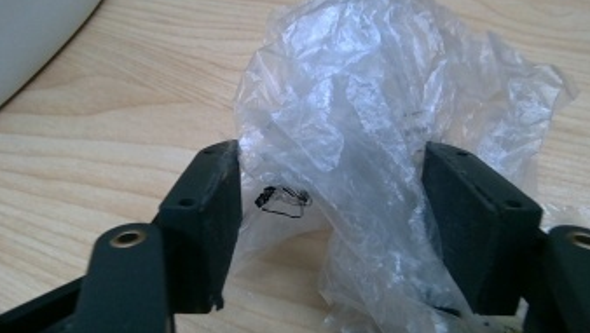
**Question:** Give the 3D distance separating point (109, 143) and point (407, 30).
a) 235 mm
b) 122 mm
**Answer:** b

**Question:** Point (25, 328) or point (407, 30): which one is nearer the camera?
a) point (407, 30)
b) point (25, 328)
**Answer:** b

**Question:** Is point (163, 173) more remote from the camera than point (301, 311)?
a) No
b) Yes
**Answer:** b

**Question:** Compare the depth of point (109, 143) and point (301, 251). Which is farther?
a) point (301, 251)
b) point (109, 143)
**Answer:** b

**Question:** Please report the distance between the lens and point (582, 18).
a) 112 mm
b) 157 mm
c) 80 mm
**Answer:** b

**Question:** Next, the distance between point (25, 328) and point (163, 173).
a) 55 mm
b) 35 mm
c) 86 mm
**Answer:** c

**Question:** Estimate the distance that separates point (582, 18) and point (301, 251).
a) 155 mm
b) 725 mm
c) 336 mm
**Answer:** a

